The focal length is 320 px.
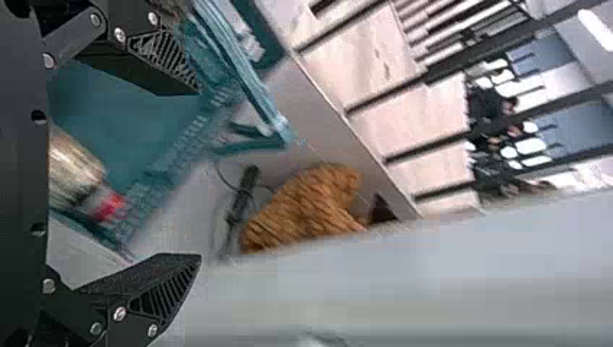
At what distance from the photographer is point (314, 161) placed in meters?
1.15

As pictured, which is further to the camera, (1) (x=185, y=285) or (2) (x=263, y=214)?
(2) (x=263, y=214)

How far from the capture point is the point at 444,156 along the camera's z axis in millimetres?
2036

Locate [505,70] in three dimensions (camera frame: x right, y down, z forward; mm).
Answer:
(2717, -1432, 4366)

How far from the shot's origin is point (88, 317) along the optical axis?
0.10 m

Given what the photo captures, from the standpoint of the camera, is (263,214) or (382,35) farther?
(382,35)

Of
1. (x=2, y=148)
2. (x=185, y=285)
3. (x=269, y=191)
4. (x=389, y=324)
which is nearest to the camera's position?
(x=2, y=148)

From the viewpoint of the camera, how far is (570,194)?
0.15 meters

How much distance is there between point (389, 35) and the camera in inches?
78.44

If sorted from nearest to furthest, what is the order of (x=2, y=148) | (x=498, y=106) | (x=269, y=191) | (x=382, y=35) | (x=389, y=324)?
(x=2, y=148), (x=389, y=324), (x=269, y=191), (x=382, y=35), (x=498, y=106)

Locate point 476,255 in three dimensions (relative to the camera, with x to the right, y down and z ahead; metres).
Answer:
(0.087, 0.044, 0.164)

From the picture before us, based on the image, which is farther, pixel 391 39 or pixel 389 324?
pixel 391 39

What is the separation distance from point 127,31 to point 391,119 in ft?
4.49

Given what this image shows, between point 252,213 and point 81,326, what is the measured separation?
1.12 meters

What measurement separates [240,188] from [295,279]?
1.00 m

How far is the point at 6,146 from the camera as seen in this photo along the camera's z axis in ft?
0.24

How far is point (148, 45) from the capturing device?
12.9cm

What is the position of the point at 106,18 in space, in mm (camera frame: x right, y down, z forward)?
(-70, -53, 106)

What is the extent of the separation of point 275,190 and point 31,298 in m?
1.22

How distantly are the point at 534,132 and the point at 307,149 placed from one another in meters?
4.12

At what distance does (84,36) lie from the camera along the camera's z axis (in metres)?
0.10

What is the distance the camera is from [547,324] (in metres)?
0.17

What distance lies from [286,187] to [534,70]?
4629 millimetres
